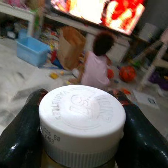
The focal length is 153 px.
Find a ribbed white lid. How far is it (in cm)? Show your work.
Location: (82, 120)
Edge pixels: (40, 121), (123, 133)
Apparent size = √((123 − 40)² + (133 − 121)²) = 84 px
Actual size ≈ 3.4 cm
Distance = focal length × actual size / apparent size = 153 × 3.4 / 84 = 6.2 cm
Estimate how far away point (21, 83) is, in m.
1.265
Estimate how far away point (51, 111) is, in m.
0.063
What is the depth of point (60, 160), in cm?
6.3
